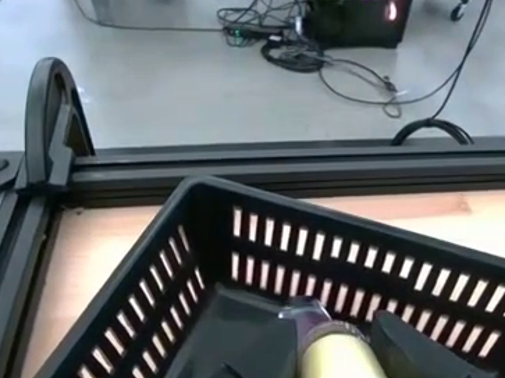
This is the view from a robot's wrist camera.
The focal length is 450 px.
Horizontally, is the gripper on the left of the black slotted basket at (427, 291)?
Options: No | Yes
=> Yes
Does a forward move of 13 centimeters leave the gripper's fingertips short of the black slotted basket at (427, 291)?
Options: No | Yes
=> No
